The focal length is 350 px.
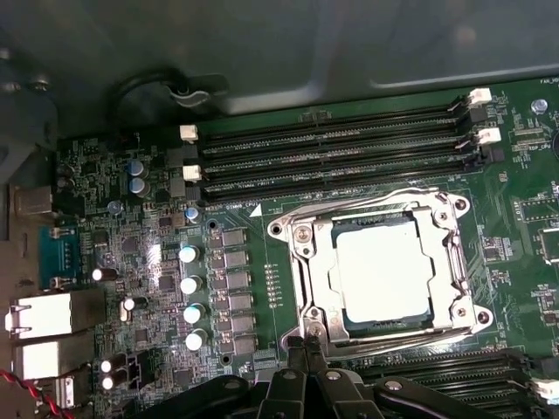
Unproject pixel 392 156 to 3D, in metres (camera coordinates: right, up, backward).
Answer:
(0.058, 0.030, -0.177)

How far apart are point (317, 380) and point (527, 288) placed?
0.126m

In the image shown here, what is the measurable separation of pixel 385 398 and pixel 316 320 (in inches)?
2.52

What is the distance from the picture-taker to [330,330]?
0.530 feet

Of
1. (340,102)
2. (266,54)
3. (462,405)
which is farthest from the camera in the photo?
(340,102)

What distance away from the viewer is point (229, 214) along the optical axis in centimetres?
17.7

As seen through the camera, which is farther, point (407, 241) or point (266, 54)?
point (407, 241)

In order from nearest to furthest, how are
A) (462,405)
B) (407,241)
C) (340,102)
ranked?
(462,405), (407,241), (340,102)

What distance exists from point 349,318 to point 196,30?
0.136 meters

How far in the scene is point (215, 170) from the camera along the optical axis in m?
0.178

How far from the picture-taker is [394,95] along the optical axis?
0.604 feet

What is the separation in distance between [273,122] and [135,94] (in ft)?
0.223

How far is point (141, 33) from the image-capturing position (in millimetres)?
121

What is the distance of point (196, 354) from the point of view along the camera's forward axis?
167mm

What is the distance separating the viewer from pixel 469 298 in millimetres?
163

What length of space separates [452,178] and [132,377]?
0.182 metres

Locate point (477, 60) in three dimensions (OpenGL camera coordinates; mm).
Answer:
(95, 74, -164)

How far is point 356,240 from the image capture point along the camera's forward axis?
165 mm

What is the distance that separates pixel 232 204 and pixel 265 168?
0.082 ft

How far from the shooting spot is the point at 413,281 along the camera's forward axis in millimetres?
162

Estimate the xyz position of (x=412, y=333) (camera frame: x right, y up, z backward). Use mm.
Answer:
(63, -56, -162)

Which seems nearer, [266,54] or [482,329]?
[266,54]
